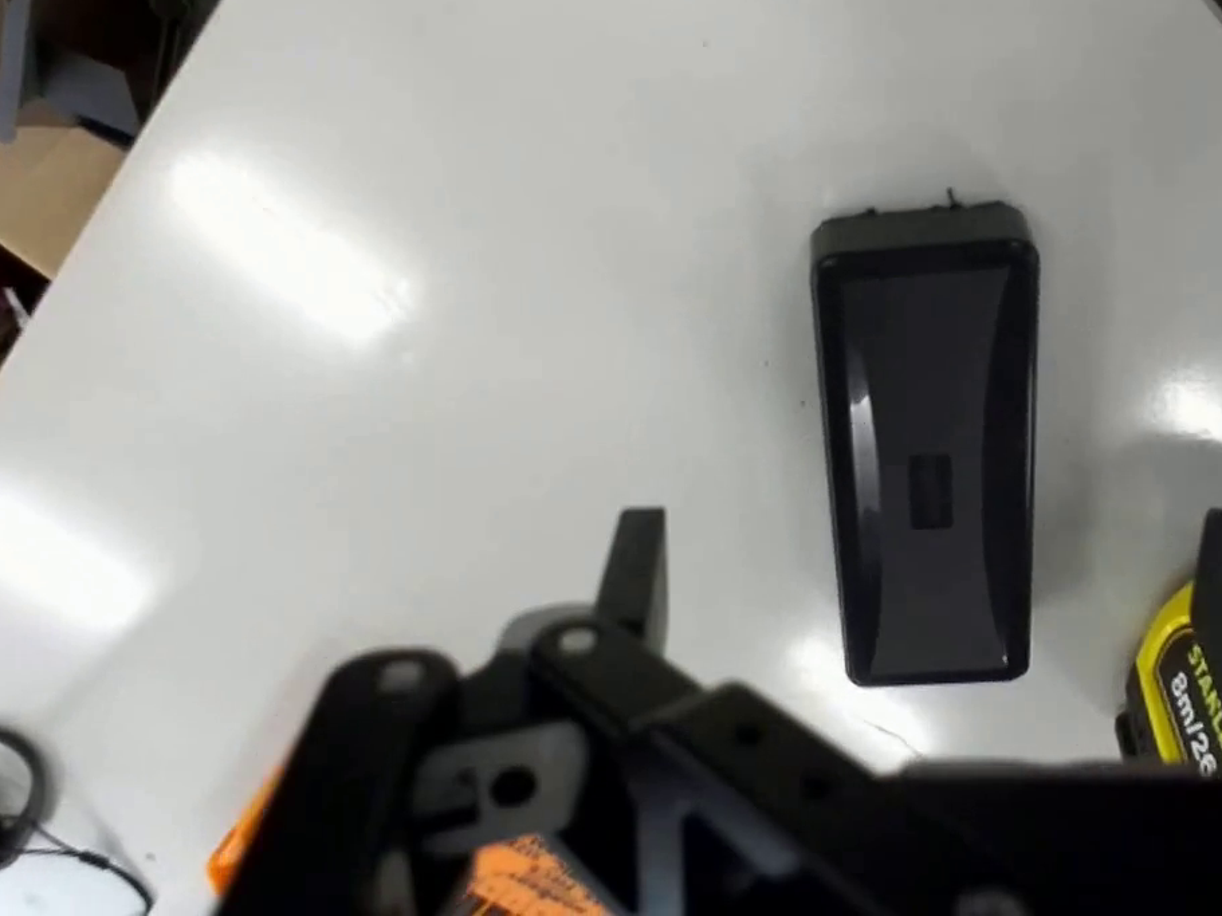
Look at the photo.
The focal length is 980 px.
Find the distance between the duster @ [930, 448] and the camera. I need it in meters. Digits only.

0.229

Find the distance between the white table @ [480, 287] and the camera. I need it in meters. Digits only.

0.247

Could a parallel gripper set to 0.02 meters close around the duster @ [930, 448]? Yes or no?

No

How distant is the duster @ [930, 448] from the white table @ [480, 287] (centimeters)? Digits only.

11.8

